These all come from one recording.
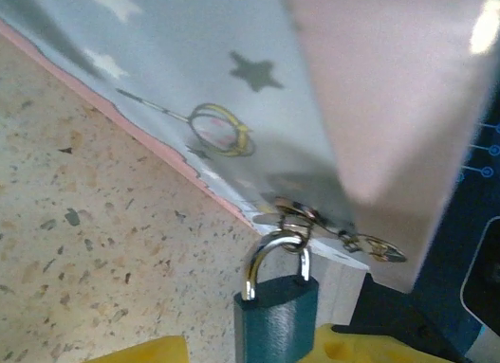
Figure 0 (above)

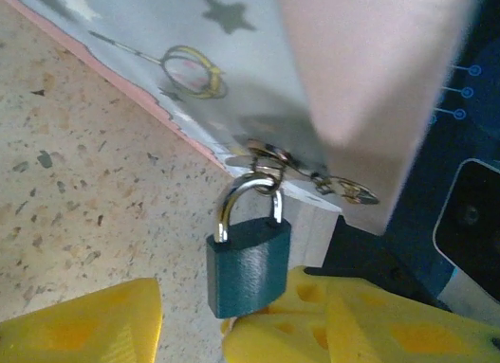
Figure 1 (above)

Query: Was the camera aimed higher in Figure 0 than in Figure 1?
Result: yes
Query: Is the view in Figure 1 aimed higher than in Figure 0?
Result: no
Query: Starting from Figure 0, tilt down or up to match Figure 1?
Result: down
